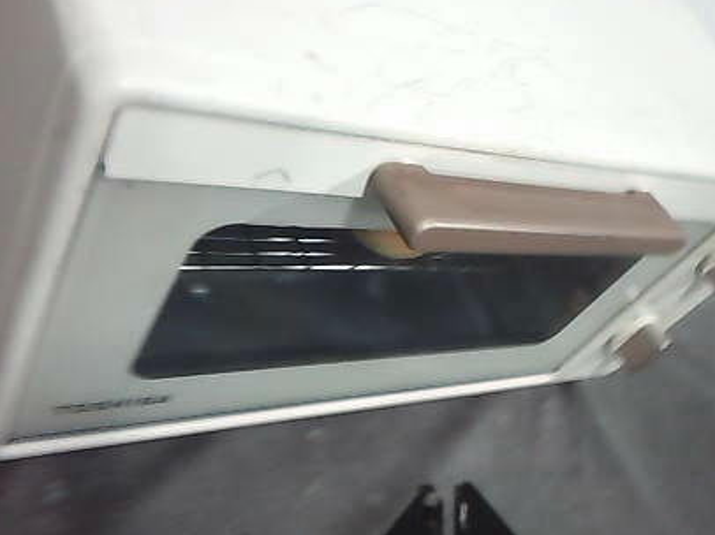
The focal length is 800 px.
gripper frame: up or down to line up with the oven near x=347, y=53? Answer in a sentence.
In the tool frame, the vertical direction toward the oven near x=347, y=53 is up.

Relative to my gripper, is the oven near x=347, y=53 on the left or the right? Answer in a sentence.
To reach the oven near x=347, y=53, the hand has to go left.

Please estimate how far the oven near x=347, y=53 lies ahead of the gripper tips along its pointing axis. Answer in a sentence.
Only counting the approach direction, the oven near x=347, y=53 is forward of the fingertip plane by 4.9 in.

